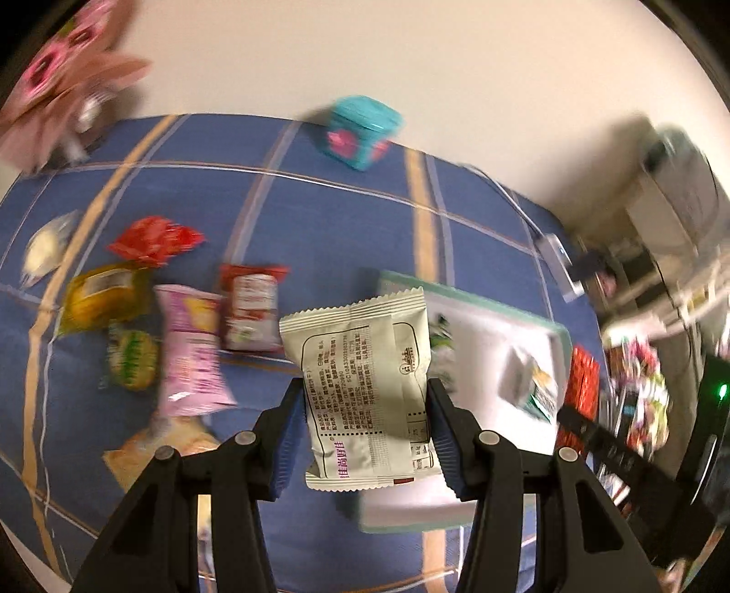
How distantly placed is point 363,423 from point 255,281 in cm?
17.1

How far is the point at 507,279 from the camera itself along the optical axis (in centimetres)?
35.6

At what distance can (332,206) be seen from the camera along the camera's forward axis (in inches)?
12.18

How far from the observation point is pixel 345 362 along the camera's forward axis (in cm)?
10.2

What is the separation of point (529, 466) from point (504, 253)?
0.380 meters

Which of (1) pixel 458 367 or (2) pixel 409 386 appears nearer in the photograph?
(2) pixel 409 386

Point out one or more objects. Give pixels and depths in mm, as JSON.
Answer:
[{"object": "pale packet", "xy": [365, 388], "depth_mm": 100}]

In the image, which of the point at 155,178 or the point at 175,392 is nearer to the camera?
the point at 175,392

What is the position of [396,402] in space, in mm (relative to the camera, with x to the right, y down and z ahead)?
(12, 33, 98)

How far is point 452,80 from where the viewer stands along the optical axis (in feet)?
0.975

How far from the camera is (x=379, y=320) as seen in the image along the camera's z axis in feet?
0.354

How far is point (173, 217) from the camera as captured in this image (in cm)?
24.5

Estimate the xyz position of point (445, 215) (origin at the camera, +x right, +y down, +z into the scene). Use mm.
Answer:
(115, -137, 365)

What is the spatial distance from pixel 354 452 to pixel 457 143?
49.2cm

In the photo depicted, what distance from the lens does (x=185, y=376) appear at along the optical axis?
0.537 ft

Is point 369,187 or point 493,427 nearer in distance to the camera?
point 493,427

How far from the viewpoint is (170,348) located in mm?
166

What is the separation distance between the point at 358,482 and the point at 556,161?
0.610 m
